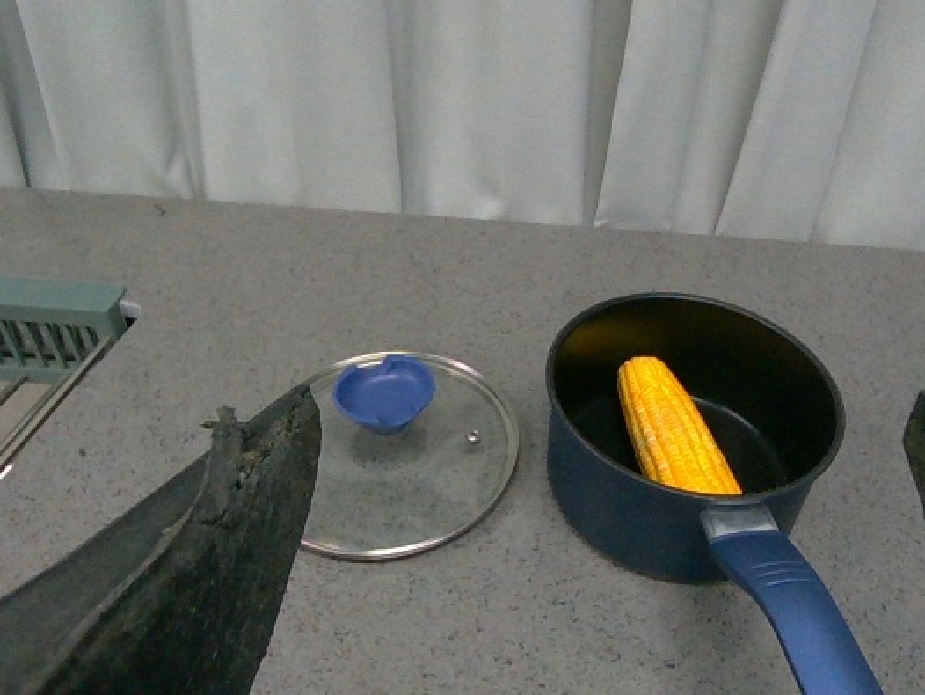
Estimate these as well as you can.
Prompt: For a student exercise: find the displacement, in the gripper frame, from the fingertips to the corn.
Response: right by 2.5 in / down by 8.2 in / forward by 8.6 in

Prompt: The pot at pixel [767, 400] — how far ahead of the fingertips along the approach axis?
Response: approx. 11.1 in

Prompt: To grab the pot, do I steer left or right?
Response: right

